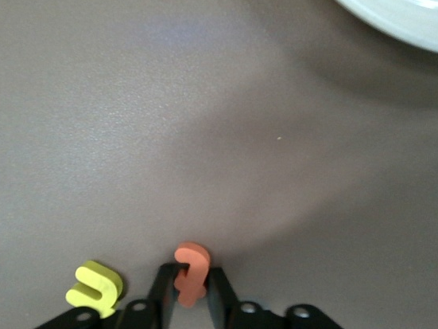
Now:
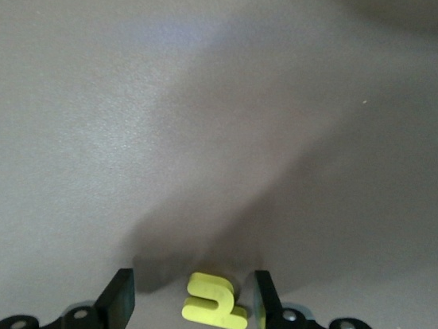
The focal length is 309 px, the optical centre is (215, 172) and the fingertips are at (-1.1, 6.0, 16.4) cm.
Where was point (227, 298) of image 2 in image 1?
[111, 291]
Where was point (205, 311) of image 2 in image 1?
[89, 299]
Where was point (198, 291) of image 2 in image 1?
[85, 279]
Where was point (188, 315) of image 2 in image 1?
[73, 299]
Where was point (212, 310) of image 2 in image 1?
[96, 299]
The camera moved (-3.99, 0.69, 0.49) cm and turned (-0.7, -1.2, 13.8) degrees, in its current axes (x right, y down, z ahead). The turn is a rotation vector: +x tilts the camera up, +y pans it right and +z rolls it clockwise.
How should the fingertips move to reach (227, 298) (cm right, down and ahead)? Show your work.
Match in image 1: (111, 291)
Lens distortion: small
With the camera's turn undone = (111, 291) rotated by (0.7, 1.2, -13.8) degrees = (149, 306)
Disparity in x = 149 - 227 = -78 px
Pixels from centre = 149 - 215 = -66 px
Depth = (focal length · move right - pixels from centre · move ahead) / disparity = (309 · (-3.99) - (-66) · 0.49) / (-78) = (-1232.91 - (-32.34)) / (-78) = -1200.57 / (-78) = 15.4 cm
Right of the camera = (x - centre x) · depth / focal length = (227 - 215) · 15.4 / 309 = 0.6 cm
Down from the camera = (y - centre y) · depth / focal length = (298 - 172) · 15.4 / 309 = 6.3 cm
Offset = (right, down, depth) - fingertips = (0.6, 6.3, 15.4) - (-1.1, 6.0, 16.4) = (1.7, 0.3, -1.0) cm
Between the fingers? yes
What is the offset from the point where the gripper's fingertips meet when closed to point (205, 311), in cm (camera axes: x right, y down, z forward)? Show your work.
Match in image 1: (89, 299)
Lens distortion: small
With the camera's turn undone = (89, 299) rotated by (0.7, 1.2, -13.8) degrees = (130, 319)
Disparity in x = 130 - 205 = -75 px
Pixels from centre = 130 - 215 = -85 px
Depth = (focal length · move right - pixels from centre · move ahead) / disparity = (309 · (-3.99) - (-85) · 0.49) / (-75) = (-1232.91 - (-41.65)) / (-75) = -1191.26 / (-75) = 15.9 cm
Right of the camera = (x - centre x) · depth / focal length = (205 - 215) · 15.9 / 309 = -0.5 cm
Down from the camera = (y - centre y) · depth / focal length = (311 - 172) · 15.9 / 309 = 7.2 cm
Offset = (right, down, depth) - fingertips = (-0.5, 7.2, 15.9) - (-1.1, 6.0, 16.4) = (0.6, 1.2, -0.5) cm
Between the fingers? maybe
